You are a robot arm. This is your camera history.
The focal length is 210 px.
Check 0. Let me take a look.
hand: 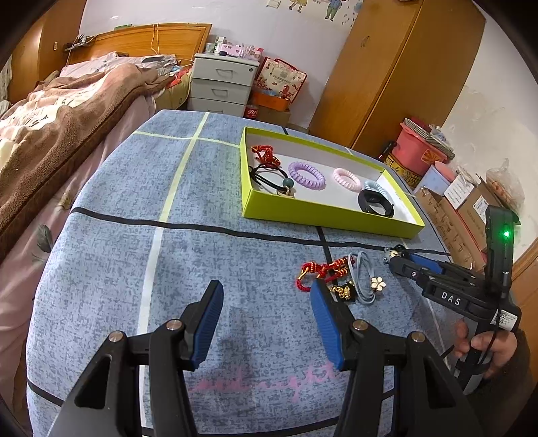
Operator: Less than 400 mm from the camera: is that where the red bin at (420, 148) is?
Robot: no
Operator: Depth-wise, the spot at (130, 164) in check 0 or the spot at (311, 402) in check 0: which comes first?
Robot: the spot at (311, 402) in check 0
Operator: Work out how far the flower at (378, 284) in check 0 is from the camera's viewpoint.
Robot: 174 mm
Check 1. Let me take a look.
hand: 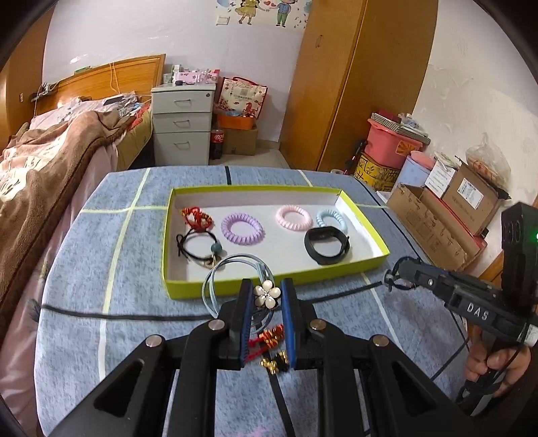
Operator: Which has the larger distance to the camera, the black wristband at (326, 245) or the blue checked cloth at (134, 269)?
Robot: the black wristband
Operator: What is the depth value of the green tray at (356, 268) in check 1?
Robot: 239 mm
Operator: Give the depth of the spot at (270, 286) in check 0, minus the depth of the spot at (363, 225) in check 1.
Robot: -140 mm
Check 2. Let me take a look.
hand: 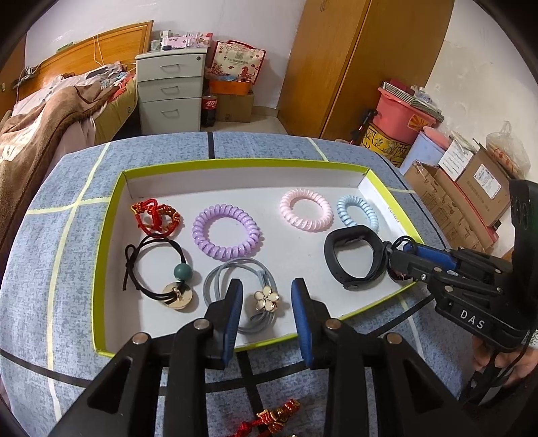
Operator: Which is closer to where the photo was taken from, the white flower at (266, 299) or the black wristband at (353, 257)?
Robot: the white flower
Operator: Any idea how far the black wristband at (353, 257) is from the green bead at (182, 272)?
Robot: 145 mm
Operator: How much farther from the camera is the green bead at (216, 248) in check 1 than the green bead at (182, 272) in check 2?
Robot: 100 mm
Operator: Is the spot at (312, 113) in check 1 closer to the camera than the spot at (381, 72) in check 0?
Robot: no
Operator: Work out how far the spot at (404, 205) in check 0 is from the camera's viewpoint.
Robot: 297 mm
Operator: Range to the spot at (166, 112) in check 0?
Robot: 308 mm
